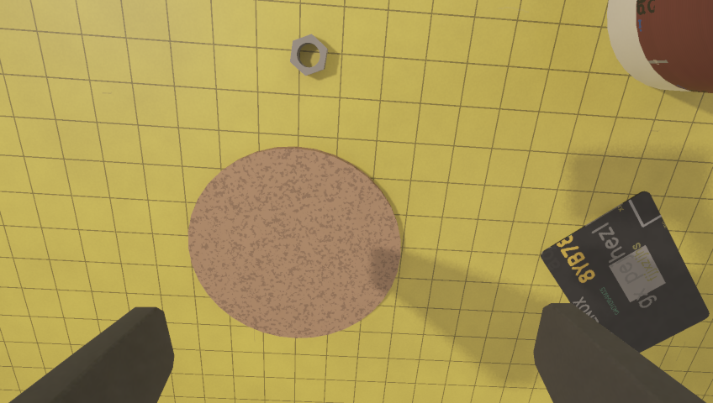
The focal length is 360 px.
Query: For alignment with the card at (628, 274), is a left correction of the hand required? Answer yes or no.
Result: No
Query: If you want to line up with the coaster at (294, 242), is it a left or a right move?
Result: It's left for the coaster at (294, 242).
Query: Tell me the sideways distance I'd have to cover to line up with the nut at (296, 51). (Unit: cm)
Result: About 2.1cm to the left, I think.
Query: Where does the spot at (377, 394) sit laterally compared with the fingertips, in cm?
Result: Probably 1.3cm to the right.
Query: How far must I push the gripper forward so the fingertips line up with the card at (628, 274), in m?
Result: Around 0.084m to go.
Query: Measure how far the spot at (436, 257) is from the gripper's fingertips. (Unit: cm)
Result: Roughly 9.8cm.
